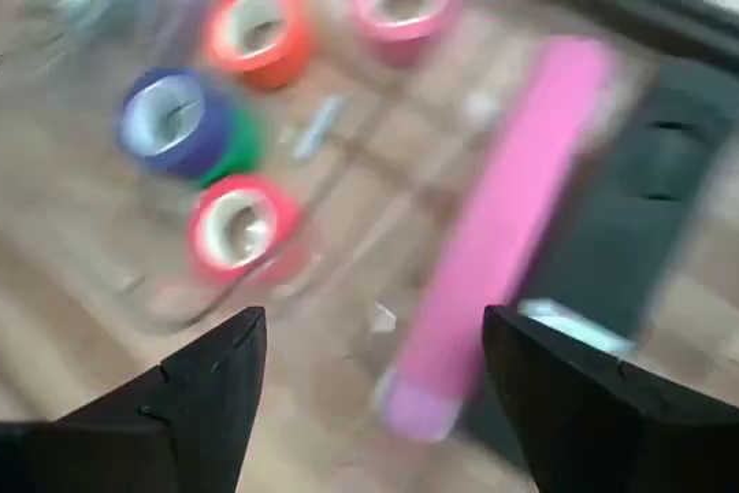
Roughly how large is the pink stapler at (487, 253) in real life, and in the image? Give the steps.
True span: about 17.8 cm
Opposite edges: (406, 437), (583, 38)
Span in pixels = sqrt((583 - 406)^2 + (437 - 38)^2) = 436 px
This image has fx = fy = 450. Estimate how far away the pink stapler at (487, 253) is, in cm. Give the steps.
Distance from the camera = focal length * true span / span in pixels = 450 * 17.8 / 436 = 18.4 cm
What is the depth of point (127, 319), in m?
0.29
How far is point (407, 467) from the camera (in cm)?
23.6
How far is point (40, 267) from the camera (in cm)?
31.8
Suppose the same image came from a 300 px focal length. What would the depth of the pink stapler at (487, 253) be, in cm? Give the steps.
Distance from the camera = focal length * true span / span in pixels = 300 * 17.8 / 436 = 12.2 cm
